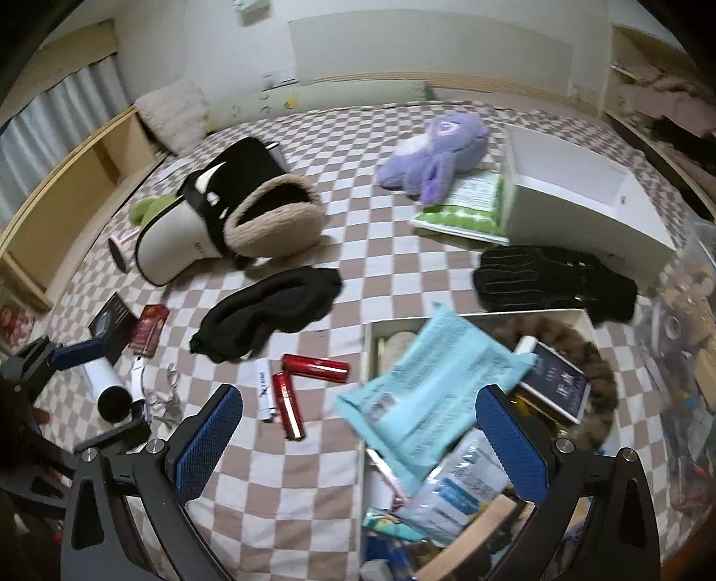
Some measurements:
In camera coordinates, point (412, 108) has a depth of 728 millimetres.
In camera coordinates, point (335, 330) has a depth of 337 millimetres.
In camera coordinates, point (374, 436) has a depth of 205 millimetres.
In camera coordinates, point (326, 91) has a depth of 784 millimetres.
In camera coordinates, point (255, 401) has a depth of 295 millimetres.
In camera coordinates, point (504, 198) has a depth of 357 millimetres.
